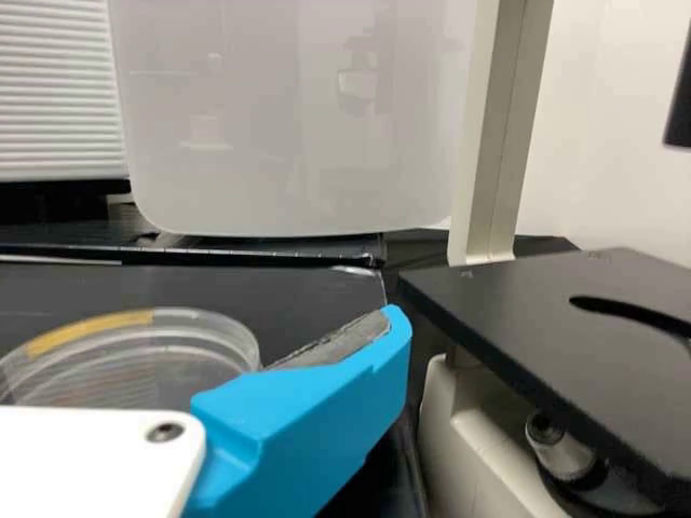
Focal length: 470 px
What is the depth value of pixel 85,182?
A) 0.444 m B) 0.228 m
A
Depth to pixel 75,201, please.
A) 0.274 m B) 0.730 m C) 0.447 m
C
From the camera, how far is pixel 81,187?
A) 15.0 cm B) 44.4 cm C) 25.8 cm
B
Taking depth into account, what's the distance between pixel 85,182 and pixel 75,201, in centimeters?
2.1 cm
